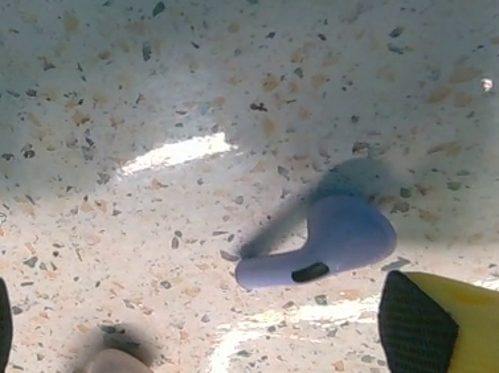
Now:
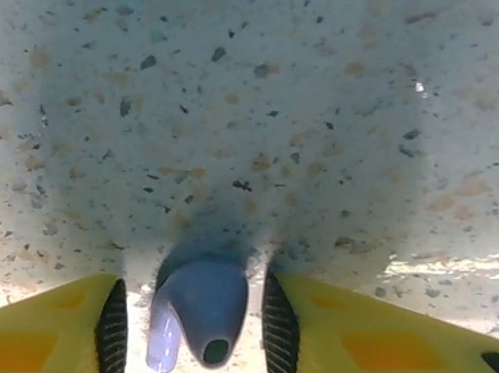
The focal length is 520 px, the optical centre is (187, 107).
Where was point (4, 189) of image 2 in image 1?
[60, 147]
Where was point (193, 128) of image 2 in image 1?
[207, 61]
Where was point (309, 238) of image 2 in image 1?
[327, 149]
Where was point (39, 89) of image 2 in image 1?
[74, 49]
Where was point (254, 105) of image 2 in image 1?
[253, 30]
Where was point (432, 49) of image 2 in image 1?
out of view
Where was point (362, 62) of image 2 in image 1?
out of view
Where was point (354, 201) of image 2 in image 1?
[359, 105]
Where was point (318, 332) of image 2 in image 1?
on the gripper
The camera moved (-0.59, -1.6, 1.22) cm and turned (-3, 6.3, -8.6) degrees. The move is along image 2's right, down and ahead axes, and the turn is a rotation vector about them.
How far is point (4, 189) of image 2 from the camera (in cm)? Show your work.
Same point in image 1: (60, 147)
Lens distortion: small
Without the rotation = (60, 147) rotated by (3, -6.3, 8.6) degrees = (-5, 96)
Disparity in y = 96 - 189 = -93 px
Pixels from centre = 96 - 107 = -11 px
Depth = (focal length * move down - pixels from centre * move ahead) / disparity = (520 * (-1.6) - (-11) * 1.22) / (-93) = (-832 - (-13.42)) / (-93) = -818.58 / (-93) = 8.8 cm
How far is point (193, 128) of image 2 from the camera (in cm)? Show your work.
Same point in image 1: (207, 61)
Lens distortion: small
Without the rotation = (207, 61) rotated by (3, -6.3, 8.6) degrees = (159, 33)
Disparity in y = 33 - 128 = -95 px
Pixels from centre = 33 - 107 = -74 px
Depth = (focal length * move down - pixels from centre * move ahead) / disparity = (520 * (-1.6) - (-74) * 1.22) / (-95) = (-832 - (-90.28)) / (-95) = -741.72 / (-95) = 7.8 cm
